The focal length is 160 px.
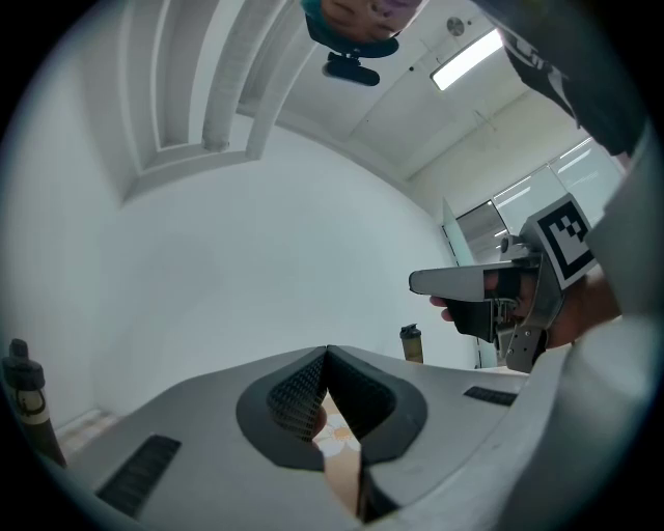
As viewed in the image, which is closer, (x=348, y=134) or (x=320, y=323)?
(x=320, y=323)

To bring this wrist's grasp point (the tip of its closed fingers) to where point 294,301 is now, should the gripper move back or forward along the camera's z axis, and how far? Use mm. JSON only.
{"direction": "forward", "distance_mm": 455}

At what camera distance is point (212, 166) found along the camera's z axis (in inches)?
21.76

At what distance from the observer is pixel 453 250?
2.18 meters

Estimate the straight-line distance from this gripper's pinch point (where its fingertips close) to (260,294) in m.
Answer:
0.47

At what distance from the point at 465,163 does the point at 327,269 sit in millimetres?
3145

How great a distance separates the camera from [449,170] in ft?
7.12

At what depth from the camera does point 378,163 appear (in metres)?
2.18

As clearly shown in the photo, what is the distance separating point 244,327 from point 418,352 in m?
0.68

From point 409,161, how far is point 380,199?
1.97m

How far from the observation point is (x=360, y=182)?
1237 millimetres

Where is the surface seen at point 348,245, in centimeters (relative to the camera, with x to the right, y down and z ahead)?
(8.4, -10.8, 84.2)

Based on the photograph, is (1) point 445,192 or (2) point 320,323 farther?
(1) point 445,192

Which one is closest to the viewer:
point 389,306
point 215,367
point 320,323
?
point 215,367

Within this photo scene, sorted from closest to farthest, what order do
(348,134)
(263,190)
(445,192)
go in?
(263,190)
(348,134)
(445,192)

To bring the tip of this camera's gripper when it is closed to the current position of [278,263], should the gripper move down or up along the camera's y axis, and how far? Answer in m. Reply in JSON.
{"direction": "up", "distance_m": 0.058}

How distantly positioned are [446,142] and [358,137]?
1.64m

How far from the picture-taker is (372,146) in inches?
82.96

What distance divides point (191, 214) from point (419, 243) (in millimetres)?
1719

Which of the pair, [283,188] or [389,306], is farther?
[389,306]

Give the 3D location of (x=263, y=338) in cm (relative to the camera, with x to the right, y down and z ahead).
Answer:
(-22.6, 24.0, 45.8)

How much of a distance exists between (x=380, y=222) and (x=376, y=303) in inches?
25.25

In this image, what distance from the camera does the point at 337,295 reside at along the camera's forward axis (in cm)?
68.2

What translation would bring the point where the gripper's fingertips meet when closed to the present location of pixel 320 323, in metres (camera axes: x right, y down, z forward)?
(-0.056, 0.174, 0.478)

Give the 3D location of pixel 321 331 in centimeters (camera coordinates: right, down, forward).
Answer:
(-4.4, 25.7, 57.8)

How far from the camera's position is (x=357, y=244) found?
88.7 cm

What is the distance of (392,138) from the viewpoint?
197.1 cm
